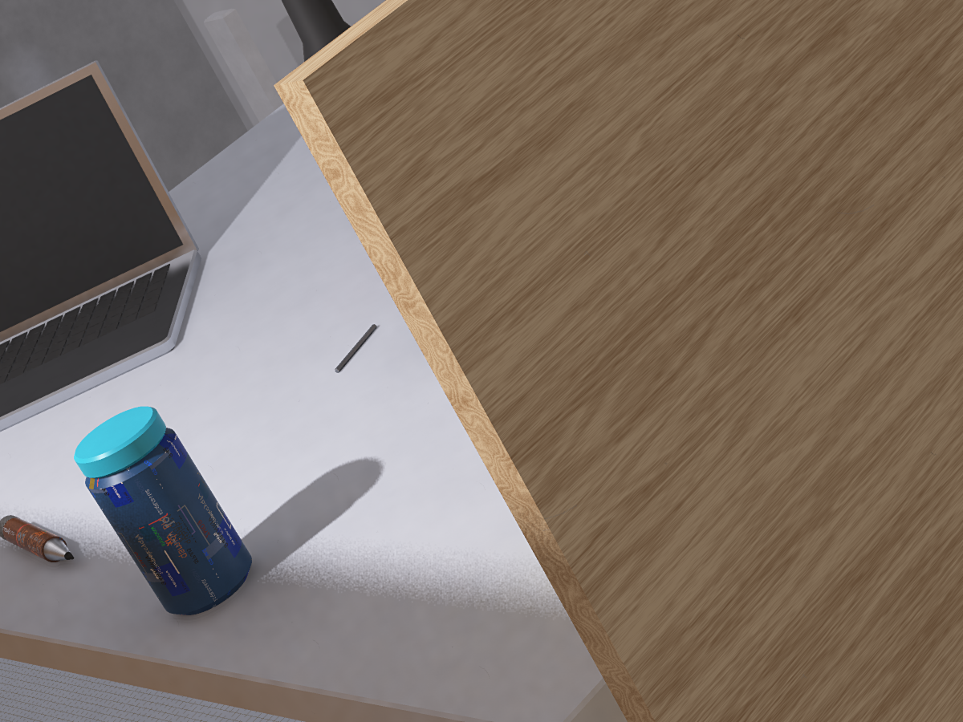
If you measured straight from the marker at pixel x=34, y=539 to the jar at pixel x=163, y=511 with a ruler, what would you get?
My estimate is 26 cm.
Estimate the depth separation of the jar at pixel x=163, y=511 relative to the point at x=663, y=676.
37 cm farther.
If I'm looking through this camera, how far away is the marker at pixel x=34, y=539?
Roughly 159 cm from the viewpoint.
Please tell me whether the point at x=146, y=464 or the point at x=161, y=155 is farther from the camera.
That would be the point at x=161, y=155.
